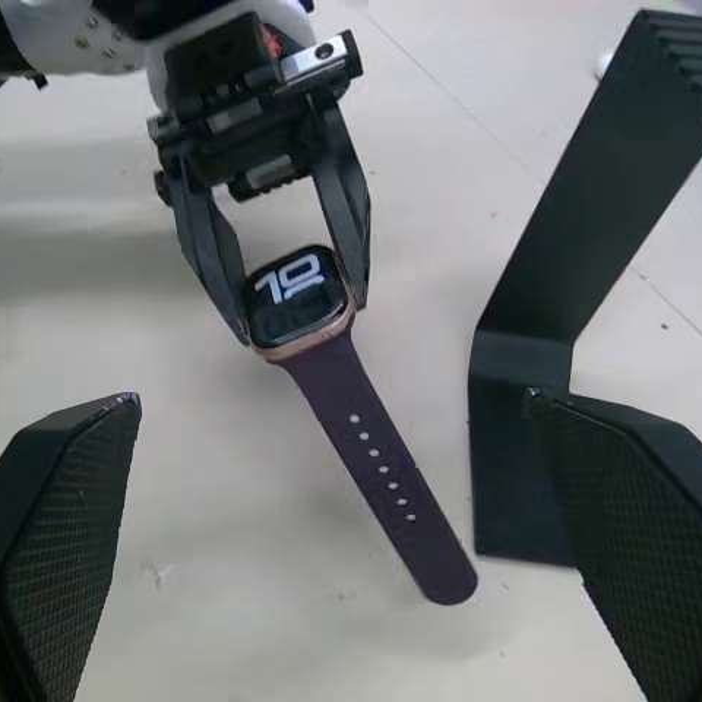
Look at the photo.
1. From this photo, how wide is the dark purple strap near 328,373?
about 0.021 m
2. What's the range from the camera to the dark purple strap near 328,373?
about 0.180 m
